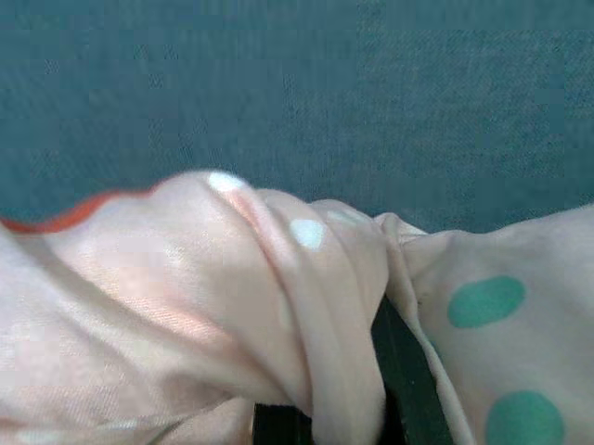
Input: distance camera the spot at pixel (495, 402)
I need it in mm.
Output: 68 mm
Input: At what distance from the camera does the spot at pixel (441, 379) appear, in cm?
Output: 6.8 cm
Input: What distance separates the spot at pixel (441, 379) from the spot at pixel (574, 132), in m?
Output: 0.156 m
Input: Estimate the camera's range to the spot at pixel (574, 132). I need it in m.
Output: 0.168 m
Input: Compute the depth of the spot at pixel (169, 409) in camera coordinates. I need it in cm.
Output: 6.6 cm
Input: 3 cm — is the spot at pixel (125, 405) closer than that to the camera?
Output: No
